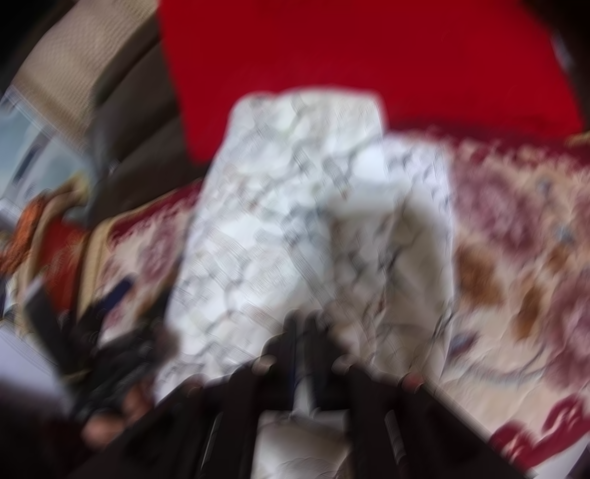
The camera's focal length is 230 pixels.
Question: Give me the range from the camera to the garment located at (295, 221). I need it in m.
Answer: 0.161m.

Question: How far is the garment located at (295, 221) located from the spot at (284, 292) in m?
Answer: ~0.054m

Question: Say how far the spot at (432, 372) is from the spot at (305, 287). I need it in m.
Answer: approx 0.097m

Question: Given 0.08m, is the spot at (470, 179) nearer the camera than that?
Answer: no

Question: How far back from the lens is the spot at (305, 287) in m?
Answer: Close to 0.135m.

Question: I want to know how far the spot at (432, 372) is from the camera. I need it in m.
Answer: Somewhere near 0.104m.

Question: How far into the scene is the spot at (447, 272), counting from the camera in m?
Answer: I'd estimate 0.122m.

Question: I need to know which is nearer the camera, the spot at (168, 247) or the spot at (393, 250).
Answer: Going with the spot at (393, 250).

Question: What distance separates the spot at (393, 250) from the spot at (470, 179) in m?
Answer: Best guess: 0.150m.

